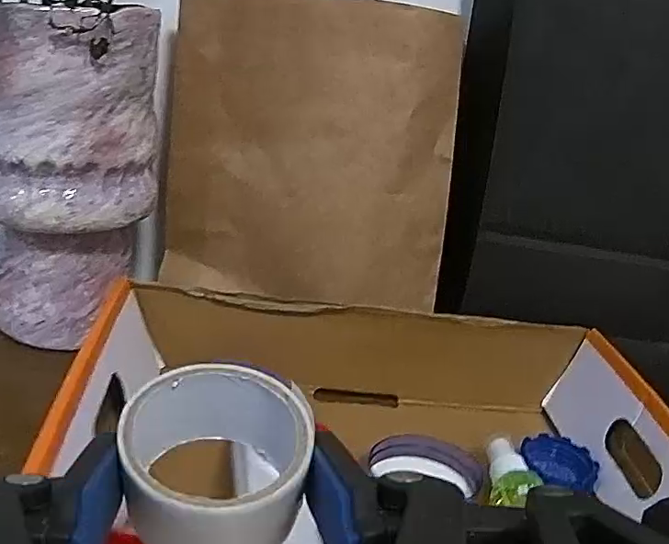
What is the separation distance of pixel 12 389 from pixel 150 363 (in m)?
0.092

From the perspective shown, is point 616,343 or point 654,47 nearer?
point 654,47

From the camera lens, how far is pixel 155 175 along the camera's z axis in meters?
0.468

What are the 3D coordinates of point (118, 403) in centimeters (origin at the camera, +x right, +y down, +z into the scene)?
(-11.3, 7.0, 34.4)

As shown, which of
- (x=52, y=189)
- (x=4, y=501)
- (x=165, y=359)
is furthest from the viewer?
(x=165, y=359)

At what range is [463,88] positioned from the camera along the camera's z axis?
1.603ft

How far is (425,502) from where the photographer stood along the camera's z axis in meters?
0.102

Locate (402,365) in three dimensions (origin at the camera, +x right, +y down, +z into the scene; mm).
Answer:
(46, 62, 460)

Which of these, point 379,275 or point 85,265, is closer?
point 85,265

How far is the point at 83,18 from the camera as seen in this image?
36.3 centimetres

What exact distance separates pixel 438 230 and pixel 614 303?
0.142 m

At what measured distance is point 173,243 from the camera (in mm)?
501

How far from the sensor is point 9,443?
34.6 cm

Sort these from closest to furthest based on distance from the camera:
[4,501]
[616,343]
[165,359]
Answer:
[4,501] < [165,359] < [616,343]

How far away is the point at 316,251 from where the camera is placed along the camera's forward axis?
47.9 centimetres

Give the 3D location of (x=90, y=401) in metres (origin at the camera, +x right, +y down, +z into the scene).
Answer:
(-0.114, 0.061, 0.305)

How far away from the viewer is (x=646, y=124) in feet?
1.427

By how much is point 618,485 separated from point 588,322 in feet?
0.446

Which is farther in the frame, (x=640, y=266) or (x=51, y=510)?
(x=640, y=266)

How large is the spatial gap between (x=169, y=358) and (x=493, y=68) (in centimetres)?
28.9

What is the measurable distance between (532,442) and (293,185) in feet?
0.765

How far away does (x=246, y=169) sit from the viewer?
0.473 meters

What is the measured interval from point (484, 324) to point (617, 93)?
182 mm
